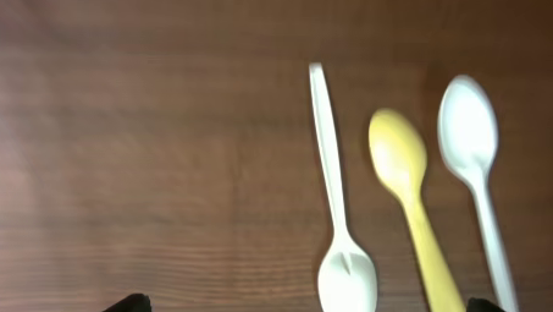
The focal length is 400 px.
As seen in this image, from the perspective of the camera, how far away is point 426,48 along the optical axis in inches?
9.80

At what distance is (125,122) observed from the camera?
0.770 ft

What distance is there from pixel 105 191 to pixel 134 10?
0.105 metres

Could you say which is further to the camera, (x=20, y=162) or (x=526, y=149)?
(x=526, y=149)

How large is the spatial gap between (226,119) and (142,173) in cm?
5.7

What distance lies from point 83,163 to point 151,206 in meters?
0.045

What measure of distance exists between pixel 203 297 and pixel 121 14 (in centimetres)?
17.1

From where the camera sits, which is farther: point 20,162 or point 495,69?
point 495,69

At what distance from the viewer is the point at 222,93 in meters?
0.239

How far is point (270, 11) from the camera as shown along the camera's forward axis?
0.243m

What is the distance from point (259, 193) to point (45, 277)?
0.418ft

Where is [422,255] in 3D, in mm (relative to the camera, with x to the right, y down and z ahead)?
(92, 62, 239)

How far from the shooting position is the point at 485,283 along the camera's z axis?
0.803 ft

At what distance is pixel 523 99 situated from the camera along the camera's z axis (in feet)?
0.826

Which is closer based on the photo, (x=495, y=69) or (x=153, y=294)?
(x=153, y=294)

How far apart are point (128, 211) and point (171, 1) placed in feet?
0.406

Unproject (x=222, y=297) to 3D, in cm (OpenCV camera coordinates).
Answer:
(-3.1, 8.4, 23.4)

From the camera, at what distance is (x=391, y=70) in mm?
247

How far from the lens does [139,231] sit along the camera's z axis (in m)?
0.232

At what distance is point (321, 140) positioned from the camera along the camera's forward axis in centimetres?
24.1

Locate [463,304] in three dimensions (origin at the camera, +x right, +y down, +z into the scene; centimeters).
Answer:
(12.1, 9.5, 24.3)
